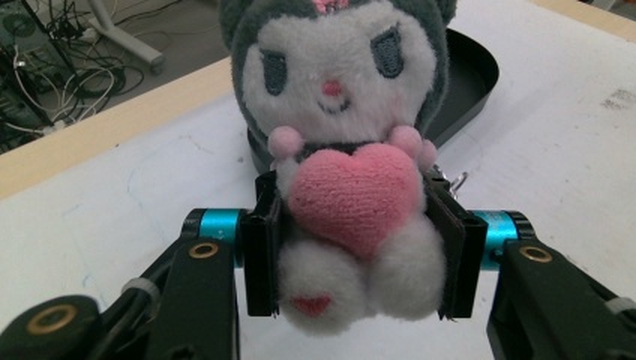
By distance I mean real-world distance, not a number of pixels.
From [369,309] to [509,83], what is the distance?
0.40 meters

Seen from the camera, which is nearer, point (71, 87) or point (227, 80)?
point (227, 80)

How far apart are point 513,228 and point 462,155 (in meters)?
0.25

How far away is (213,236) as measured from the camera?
0.08 meters

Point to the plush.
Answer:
(353,149)

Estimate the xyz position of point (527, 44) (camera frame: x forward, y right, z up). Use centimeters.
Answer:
(43.2, 27.9, 18.2)

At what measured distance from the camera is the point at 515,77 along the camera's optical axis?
388 millimetres

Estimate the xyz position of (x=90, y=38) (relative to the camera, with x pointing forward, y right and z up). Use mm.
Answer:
(1529, -1079, 672)

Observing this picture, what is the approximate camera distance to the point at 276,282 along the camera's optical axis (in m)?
0.08

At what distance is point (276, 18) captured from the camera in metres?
0.08

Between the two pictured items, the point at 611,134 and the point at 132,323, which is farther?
the point at 611,134

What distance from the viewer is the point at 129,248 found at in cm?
24.9

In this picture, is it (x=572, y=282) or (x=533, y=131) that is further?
(x=533, y=131)

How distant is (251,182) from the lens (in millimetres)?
289

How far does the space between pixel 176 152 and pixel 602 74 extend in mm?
500

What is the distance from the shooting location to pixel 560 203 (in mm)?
282

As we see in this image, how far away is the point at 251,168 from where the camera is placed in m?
0.30

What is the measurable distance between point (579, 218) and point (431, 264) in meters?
0.28
